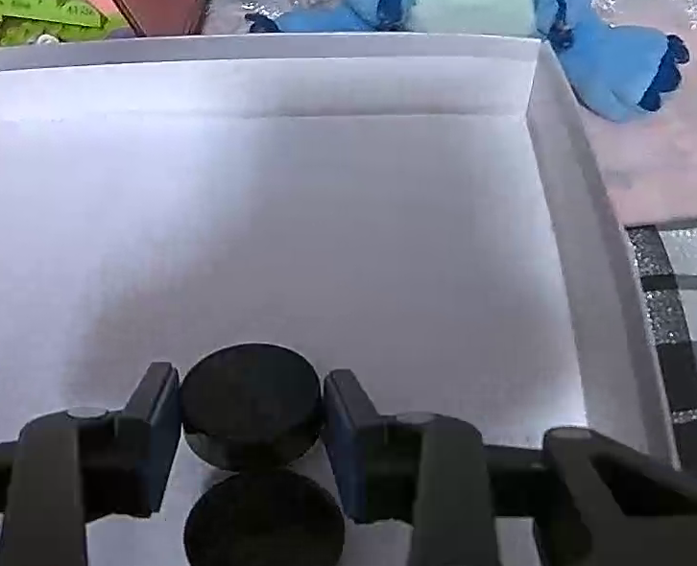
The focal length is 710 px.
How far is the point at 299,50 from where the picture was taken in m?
0.228

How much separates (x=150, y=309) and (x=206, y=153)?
63mm

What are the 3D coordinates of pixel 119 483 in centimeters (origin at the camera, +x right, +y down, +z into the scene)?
(-3.1, 2.8, 9.3)

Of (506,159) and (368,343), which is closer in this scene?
(368,343)

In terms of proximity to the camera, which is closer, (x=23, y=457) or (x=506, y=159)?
(x=23, y=457)

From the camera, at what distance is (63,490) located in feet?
0.238

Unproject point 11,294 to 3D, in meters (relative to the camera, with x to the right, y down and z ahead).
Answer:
(-0.100, 0.005, 0.197)

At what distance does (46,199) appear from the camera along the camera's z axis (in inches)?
8.64

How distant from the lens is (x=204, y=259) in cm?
20.5

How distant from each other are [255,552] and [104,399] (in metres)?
0.068

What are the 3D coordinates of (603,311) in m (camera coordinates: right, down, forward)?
(0.065, 0.008, 0.174)

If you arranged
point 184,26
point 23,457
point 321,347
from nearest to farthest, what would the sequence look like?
point 23,457 → point 321,347 → point 184,26

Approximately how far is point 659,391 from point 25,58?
229 mm

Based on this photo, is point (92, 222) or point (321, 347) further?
point (92, 222)

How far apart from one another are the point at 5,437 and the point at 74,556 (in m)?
0.125

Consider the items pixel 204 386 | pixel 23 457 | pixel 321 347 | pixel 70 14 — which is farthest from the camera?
pixel 70 14

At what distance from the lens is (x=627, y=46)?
23.1 cm

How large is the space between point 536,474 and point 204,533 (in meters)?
0.075

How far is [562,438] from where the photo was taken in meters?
0.090

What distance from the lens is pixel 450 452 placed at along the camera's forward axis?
3.47 inches

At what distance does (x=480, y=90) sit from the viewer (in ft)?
0.771

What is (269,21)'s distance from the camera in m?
0.243

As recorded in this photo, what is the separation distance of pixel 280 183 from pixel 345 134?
3.0 centimetres
